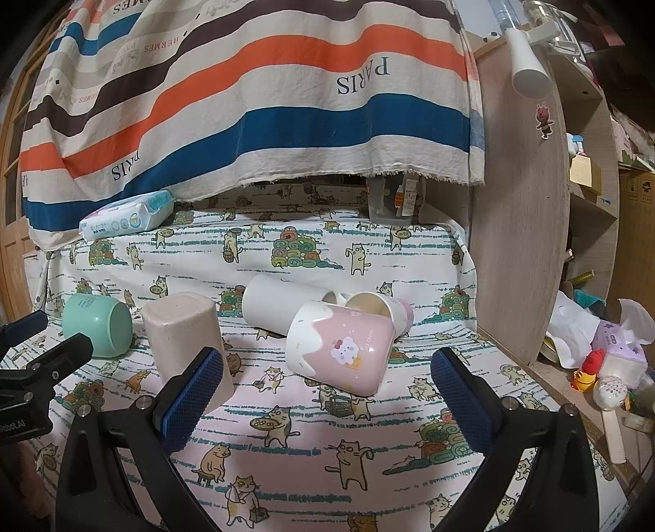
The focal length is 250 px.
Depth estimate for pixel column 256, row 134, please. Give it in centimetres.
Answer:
Roughly 30 centimetres
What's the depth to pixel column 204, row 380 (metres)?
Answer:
Roughly 0.09 metres
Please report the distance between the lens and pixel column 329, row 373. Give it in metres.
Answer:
Roughly 0.22 metres
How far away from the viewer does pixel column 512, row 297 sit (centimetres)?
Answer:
Roughly 29 centimetres
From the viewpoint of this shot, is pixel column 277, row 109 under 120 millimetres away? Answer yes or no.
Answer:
No
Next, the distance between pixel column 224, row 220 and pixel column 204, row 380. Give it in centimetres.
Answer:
Roughly 40 centimetres
